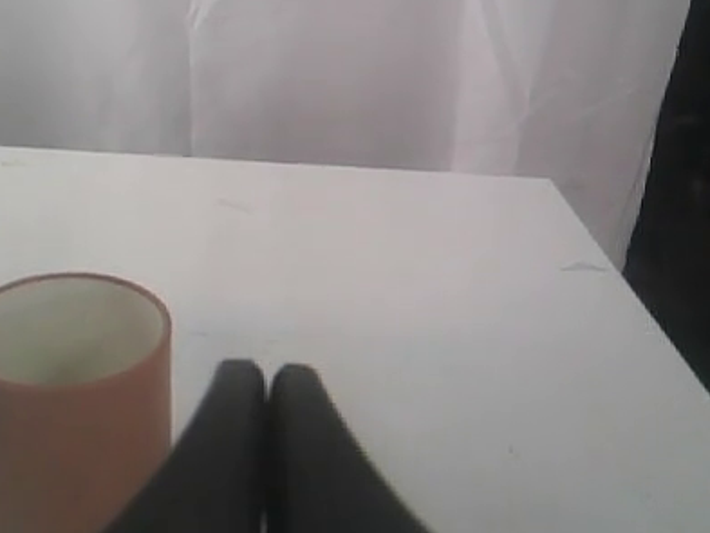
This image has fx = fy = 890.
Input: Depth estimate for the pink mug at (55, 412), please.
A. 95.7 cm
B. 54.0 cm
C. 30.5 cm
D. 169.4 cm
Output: C
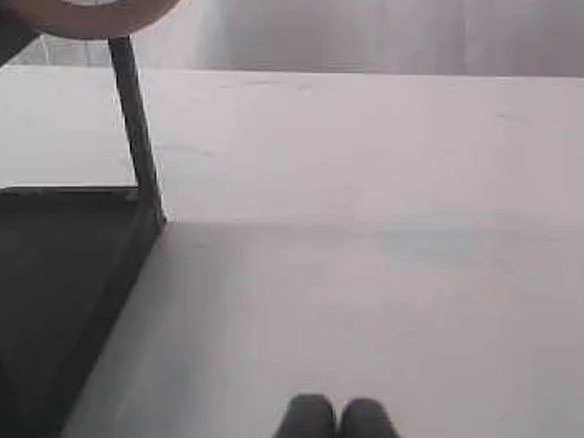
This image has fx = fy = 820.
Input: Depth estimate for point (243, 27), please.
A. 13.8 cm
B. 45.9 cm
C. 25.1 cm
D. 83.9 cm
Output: D
